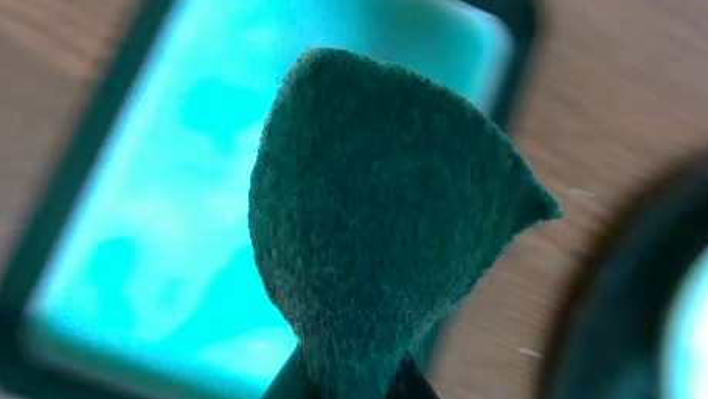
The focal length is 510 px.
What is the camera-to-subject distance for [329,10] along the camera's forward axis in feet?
0.901

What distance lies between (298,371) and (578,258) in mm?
252

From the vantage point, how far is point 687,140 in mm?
312

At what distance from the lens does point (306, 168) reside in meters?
0.081

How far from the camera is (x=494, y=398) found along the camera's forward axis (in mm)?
273

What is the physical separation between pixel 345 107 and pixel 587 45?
0.913ft

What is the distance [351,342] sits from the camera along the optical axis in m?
0.074

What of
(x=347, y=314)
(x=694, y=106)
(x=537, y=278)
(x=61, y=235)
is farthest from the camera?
(x=694, y=106)

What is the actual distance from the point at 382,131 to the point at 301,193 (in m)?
0.016

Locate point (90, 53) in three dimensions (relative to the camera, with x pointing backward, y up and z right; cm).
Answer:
(-25.5, 7.5, -13.5)

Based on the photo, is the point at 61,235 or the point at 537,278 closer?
the point at 61,235

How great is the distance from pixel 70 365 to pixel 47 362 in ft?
0.033

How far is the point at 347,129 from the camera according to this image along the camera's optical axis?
3.19 inches

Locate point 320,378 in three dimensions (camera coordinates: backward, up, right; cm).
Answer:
(-7.5, -2.6, -0.5)

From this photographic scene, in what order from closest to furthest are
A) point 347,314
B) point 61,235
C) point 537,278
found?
point 347,314 → point 61,235 → point 537,278

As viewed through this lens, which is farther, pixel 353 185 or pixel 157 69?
pixel 157 69

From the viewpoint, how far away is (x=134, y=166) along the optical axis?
0.248m

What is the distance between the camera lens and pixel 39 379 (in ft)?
0.744

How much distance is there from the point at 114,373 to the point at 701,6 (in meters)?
0.406

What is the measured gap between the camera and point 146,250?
0.245 meters

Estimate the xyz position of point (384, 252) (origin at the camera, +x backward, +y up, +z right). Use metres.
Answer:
(-0.077, -0.008, 0.005)

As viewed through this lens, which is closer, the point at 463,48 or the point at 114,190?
the point at 114,190
